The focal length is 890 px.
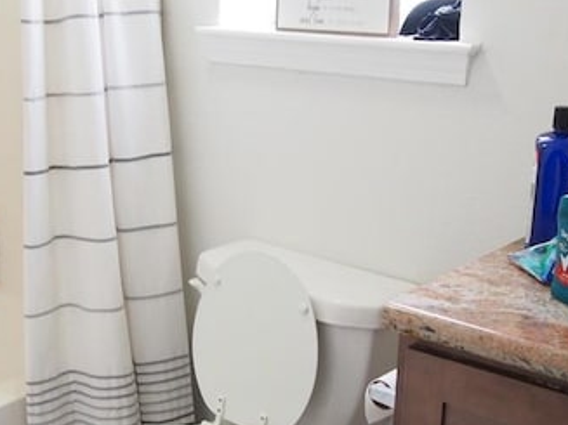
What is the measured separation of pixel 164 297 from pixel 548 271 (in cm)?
109

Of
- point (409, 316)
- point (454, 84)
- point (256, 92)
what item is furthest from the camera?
point (256, 92)

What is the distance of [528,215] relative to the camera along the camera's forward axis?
5.33 feet

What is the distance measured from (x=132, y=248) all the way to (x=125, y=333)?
0.20 m

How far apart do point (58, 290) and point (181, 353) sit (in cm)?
34

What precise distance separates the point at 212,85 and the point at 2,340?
3.51 ft

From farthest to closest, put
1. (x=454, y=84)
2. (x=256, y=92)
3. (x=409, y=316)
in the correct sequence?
(x=256, y=92), (x=454, y=84), (x=409, y=316)

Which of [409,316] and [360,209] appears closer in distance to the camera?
[409,316]

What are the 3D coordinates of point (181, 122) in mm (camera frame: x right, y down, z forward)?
(-249, -219, 2157)

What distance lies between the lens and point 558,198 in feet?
4.52

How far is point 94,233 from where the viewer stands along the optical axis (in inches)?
78.0

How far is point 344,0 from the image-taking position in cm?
182

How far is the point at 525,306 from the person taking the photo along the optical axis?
1182mm

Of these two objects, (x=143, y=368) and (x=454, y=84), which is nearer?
(x=454, y=84)

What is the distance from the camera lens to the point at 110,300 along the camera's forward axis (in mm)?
2009

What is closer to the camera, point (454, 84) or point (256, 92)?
point (454, 84)

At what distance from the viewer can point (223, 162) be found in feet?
6.90

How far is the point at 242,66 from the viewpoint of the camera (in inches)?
78.8

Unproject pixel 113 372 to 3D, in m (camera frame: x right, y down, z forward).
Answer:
(-0.39, 0.37, 2.03)

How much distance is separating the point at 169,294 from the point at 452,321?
1.13m

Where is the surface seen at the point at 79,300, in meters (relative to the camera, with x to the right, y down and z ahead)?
(-0.47, 0.20, 2.03)

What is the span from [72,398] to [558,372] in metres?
1.36

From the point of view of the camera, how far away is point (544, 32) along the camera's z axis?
1563 mm
